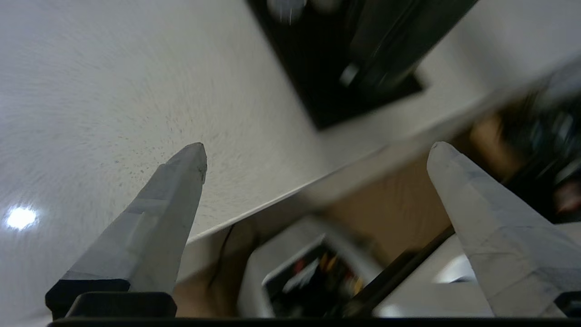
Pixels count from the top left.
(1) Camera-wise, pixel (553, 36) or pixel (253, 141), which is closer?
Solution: pixel (253, 141)
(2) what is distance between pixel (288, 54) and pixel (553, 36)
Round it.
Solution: 77cm
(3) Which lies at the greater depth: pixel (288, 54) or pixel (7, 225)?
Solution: pixel (288, 54)
